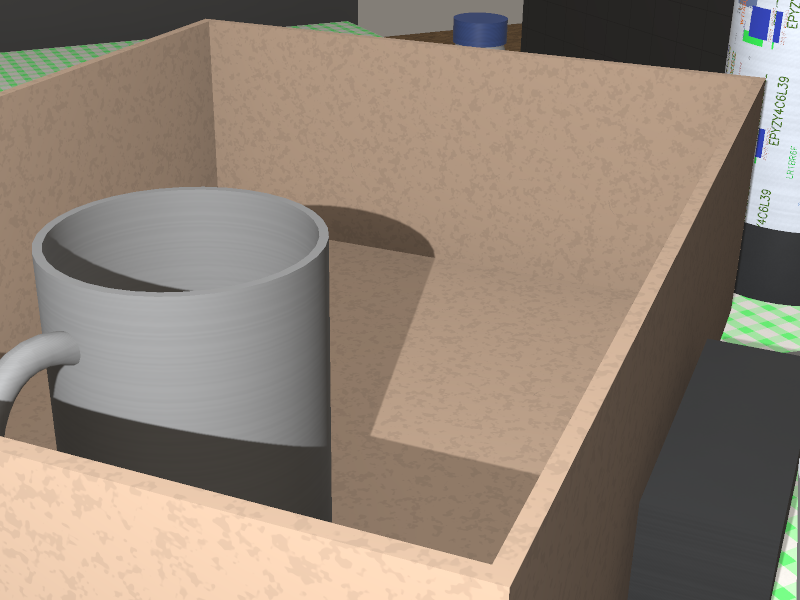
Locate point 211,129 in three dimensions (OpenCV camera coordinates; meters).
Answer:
(-0.107, -0.097, 0.662)

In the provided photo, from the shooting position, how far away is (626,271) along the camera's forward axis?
603 millimetres

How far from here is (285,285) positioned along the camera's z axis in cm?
34.0

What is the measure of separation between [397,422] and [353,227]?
0.642 feet

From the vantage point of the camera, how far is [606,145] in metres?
0.581

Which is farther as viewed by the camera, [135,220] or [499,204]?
[499,204]

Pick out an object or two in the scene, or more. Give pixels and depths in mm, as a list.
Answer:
- mug (190,353): 333 mm

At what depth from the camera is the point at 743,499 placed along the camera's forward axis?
1.153 ft

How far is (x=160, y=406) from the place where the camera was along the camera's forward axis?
0.339 m

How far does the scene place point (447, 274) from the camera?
0.623 meters

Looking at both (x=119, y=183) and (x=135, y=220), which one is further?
(x=119, y=183)

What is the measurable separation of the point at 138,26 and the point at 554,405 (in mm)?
765

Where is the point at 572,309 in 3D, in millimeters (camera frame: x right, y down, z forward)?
(87, 5, 586)

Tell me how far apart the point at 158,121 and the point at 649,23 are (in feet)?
2.232

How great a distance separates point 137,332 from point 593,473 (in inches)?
5.33

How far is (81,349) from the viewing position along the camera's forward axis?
13.36 inches

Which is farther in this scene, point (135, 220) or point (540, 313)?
point (540, 313)

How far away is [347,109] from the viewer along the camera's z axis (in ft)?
2.061
